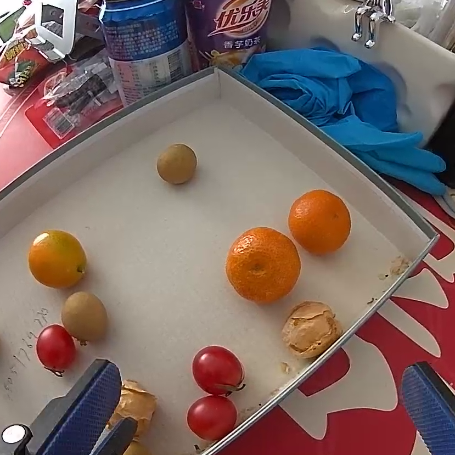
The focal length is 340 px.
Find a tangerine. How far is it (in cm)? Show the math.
Pixel: (318, 220)
Edges: (297, 198), (342, 244)
Span in the image = √((342 - 297)² + (244 - 198)²) = 64 px
Physical span ≈ 3.5 cm
Distance = focal length · physical span / span in the image = 340 · 3.5 / 64 = 18.6 cm
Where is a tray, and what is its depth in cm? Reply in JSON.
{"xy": [156, 242], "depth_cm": 19.9}
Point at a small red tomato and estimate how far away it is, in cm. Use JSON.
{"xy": [217, 371], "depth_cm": 14.9}
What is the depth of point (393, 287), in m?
0.155
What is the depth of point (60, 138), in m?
0.241
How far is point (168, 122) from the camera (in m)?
0.242
